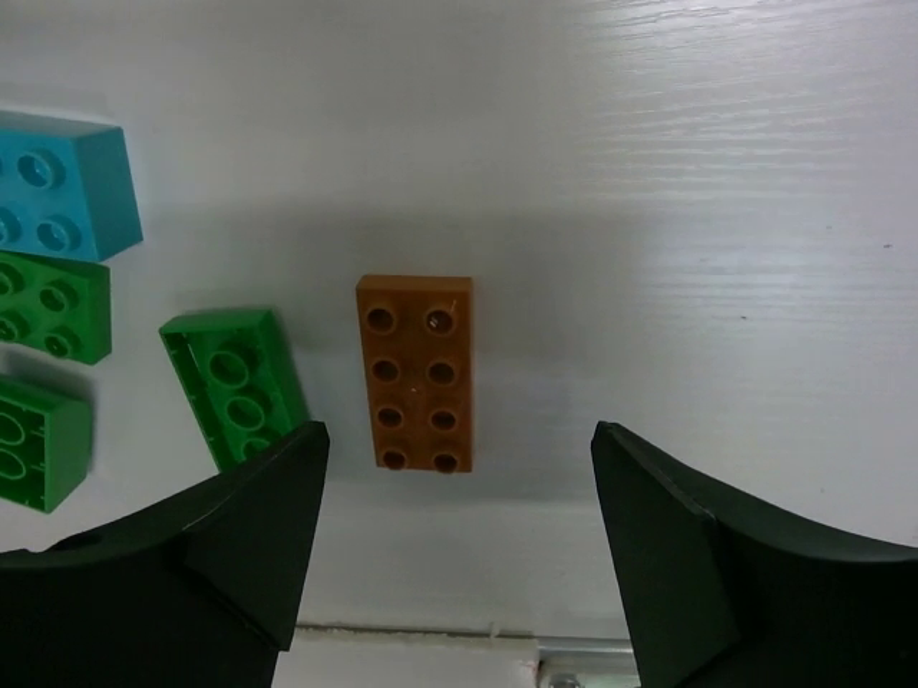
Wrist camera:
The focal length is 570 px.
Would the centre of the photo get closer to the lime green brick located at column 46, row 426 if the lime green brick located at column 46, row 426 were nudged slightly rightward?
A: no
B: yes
B
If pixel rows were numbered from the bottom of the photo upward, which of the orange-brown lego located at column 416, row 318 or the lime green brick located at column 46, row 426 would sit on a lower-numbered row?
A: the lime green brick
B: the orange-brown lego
A
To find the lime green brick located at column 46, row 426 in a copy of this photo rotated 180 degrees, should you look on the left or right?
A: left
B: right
B
